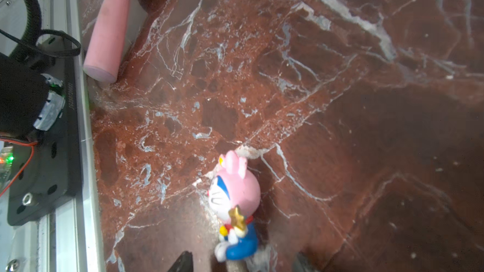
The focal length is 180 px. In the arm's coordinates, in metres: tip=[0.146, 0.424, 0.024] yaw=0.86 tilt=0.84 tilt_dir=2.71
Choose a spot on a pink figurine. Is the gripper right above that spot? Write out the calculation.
Pink figurine: at (235, 205)
Spot straight below the gripper: (238, 260)
Gap right in the image ≈ 0.003 m
Gap up in the image ≈ 0.024 m
Image right, in the arm's axes = (cos(yaw), sin(yaw)) = (cos(0.86), sin(0.86)) = (0.652, 0.758)
Image up, in the arm's axes = (-sin(yaw), cos(yaw)) = (-0.758, 0.652)
Move = gap right × image right + gap up × image up = 0.003 × (0.652, 0.758) + 0.024 × (-0.758, 0.652) = (-0.016, 0.018) m
Goal = tip + move = (0.146, 0.424) + (-0.016, 0.018) = (0.130, 0.442) m
Distance to move = √((-0.016)² + 0.018²) = 0.024 m
Lined up (within 0.02 m)? 0.024 ≥ 0.02, so no
